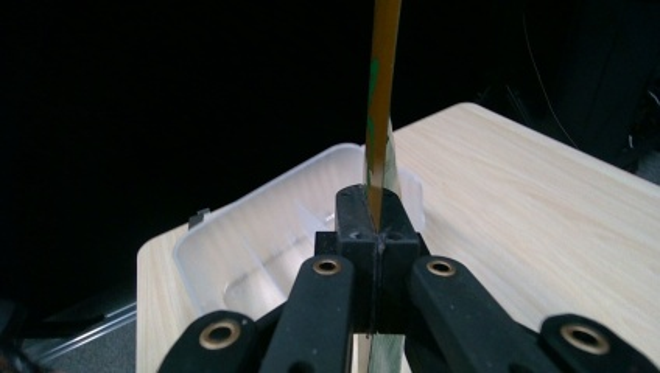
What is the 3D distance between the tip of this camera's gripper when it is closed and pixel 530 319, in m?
0.286

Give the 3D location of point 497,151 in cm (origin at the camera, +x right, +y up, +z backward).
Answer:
(24.7, 5.2, -49.7)

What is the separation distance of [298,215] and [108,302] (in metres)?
1.107

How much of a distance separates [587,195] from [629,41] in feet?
2.870

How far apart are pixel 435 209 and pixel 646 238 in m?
0.212

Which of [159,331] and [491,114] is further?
[491,114]

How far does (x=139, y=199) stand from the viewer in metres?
0.996

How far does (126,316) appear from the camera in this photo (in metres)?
1.209

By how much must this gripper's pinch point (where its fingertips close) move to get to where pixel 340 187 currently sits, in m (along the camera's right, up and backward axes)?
(0.005, 0.006, -0.322)

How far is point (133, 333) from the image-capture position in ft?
3.805

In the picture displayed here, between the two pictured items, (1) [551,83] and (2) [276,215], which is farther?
(1) [551,83]

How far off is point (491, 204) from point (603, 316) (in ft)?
0.526

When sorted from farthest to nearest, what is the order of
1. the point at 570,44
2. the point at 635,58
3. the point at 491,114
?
the point at 570,44
the point at 635,58
the point at 491,114

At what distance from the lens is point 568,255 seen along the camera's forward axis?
1.145 feet

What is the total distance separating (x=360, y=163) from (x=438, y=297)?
0.355m

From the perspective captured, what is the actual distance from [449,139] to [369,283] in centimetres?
51.2

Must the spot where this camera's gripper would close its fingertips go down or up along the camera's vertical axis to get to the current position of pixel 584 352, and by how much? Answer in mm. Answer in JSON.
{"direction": "down", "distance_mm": 18}

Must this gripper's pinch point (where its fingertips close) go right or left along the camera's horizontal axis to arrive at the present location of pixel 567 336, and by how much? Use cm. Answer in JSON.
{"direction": "right", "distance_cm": 2.8}

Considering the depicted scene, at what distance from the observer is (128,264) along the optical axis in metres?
1.099

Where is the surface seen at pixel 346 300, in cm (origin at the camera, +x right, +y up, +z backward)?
(0.3, -2.0, -6.0)

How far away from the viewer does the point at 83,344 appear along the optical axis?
45.62 inches

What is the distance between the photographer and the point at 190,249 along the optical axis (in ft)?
1.167

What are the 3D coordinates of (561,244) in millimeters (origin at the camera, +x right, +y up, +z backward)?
(248, -63, -360)

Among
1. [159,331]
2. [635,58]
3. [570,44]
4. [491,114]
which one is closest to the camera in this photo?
[159,331]

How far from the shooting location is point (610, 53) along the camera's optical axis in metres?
1.004

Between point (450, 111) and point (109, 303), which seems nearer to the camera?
point (450, 111)

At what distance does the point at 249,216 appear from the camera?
1.256 ft
